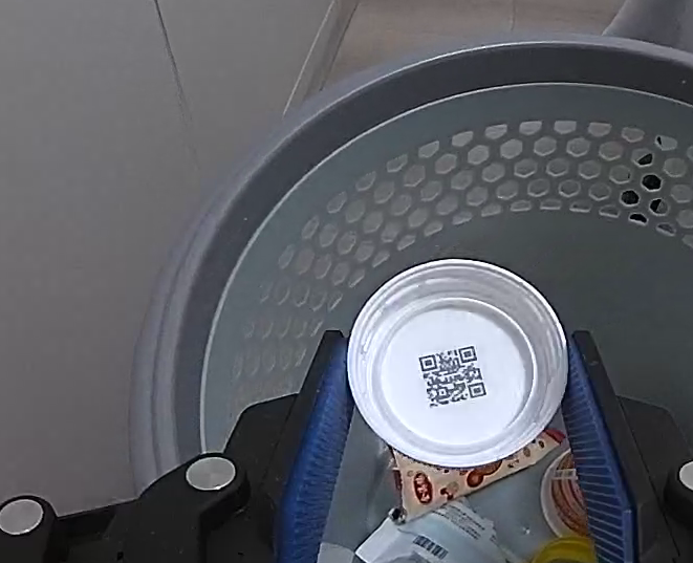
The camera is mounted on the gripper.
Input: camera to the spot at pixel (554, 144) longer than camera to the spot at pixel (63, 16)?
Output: No
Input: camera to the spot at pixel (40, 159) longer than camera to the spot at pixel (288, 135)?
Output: Yes
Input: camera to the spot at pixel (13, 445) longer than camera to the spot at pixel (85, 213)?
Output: No
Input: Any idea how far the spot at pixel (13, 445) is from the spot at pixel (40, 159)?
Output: Approx. 17.7 centimetres
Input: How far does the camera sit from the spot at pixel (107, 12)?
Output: Approx. 38.7 centimetres
